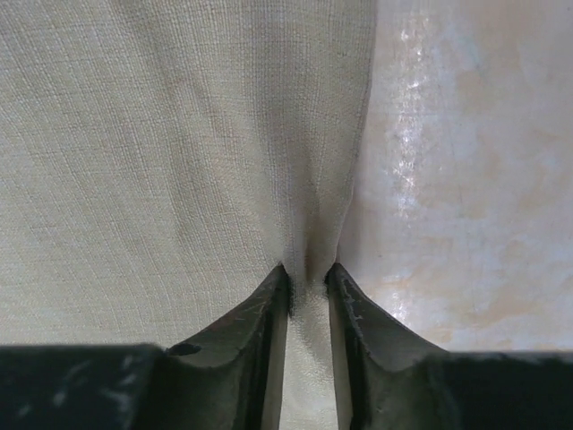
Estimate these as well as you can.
Please compare pixel [104, 295] and pixel [252, 320] and say which is nearer to the camera.

pixel [252, 320]

between pixel [22, 172] and pixel [526, 70] which is further from camera

pixel [22, 172]

Find the distance between pixel [54, 355] and the camera. Give it in centimeters.

3

